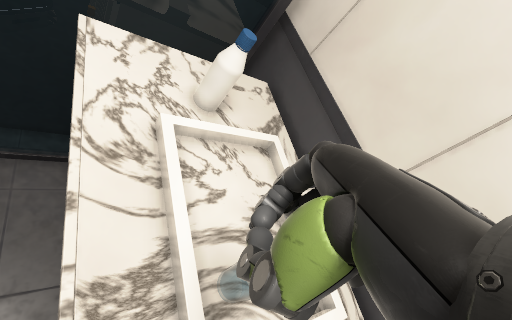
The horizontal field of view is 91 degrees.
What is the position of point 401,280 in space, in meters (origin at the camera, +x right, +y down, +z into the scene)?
(0.034, 0.028, 0.059)

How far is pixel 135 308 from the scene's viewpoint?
35.6cm

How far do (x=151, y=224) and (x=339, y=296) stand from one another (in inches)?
16.48

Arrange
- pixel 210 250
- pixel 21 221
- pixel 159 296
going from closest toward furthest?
1. pixel 159 296
2. pixel 210 250
3. pixel 21 221

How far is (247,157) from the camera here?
66.4 cm

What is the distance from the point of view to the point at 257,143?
27.41 inches

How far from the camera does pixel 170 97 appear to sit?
616 millimetres

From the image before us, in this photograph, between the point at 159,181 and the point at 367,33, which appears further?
the point at 367,33

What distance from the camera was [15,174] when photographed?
1052mm

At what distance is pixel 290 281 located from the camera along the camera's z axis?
0.092 m

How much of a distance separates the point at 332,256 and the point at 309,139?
2.466ft

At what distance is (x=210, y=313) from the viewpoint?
1.346 feet

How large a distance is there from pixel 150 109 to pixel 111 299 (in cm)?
37.2

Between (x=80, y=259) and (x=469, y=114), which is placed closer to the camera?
(x=80, y=259)

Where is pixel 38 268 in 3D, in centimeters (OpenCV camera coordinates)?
(-80.9, 40.4, 94.3)

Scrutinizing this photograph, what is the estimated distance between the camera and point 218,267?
45.9cm

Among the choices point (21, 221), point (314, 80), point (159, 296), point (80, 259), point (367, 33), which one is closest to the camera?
point (80, 259)

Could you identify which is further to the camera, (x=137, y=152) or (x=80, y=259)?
(x=137, y=152)

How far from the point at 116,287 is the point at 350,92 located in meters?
0.691

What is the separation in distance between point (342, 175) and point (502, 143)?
55.8cm

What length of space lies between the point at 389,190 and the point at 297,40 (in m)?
0.920

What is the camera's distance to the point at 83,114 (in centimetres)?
46.3

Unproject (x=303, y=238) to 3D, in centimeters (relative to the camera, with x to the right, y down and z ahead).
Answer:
(1.6, 2.7, 8.8)
